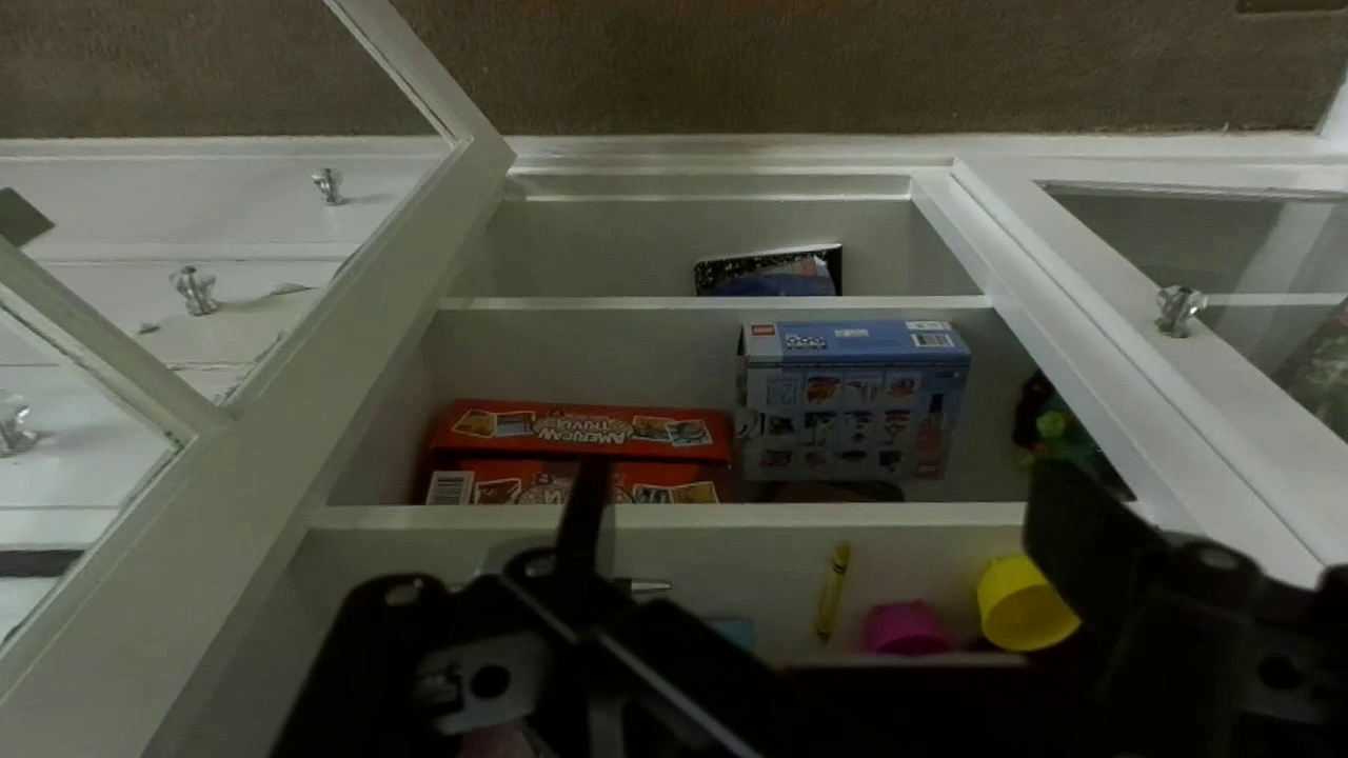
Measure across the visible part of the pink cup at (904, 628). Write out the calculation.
Real size ≈ 5.1 cm
Endpoints: (863, 628), (946, 628)
Size in the image = 946 - 863 = 83 px
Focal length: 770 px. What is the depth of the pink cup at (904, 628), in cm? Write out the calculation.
Distance = focal length × real size / size in the image = 770 × 5.1 / 83 = 47.3 cm
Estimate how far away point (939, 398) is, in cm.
70.3
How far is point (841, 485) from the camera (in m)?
0.758
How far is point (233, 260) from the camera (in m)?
0.694
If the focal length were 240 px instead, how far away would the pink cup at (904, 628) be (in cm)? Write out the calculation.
Distance = focal length × real size / size in the image = 240 × 5.1 / 83 = 14.7 cm
